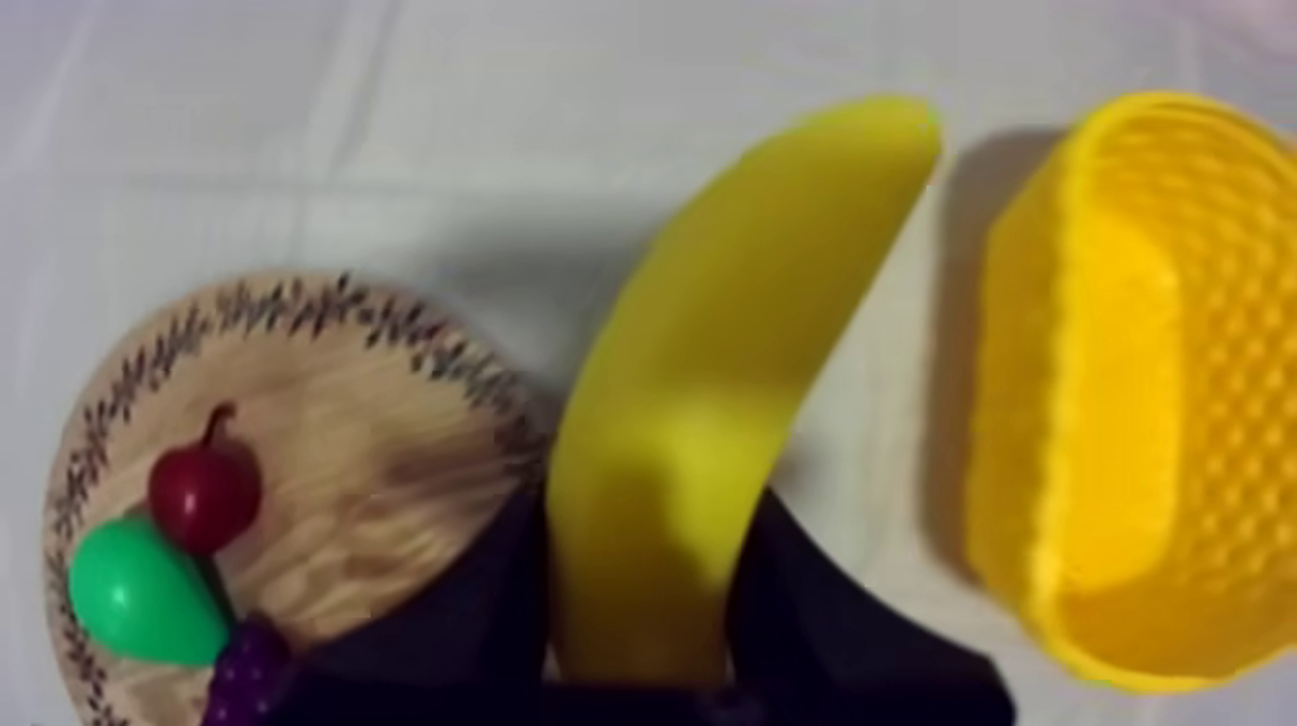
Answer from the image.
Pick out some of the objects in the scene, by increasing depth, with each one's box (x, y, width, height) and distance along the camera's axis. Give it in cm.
green toy pear: [69, 516, 161, 150]; 23.5 cm
red toy cherry: [149, 404, 112, 152]; 25.4 cm
purple toy grapes: [201, 614, 92, 112]; 25.7 cm
round wooden plate: [42, 274, 504, 452]; 29.3 cm
yellow plastic basket: [969, 93, 328, 598]; 31.5 cm

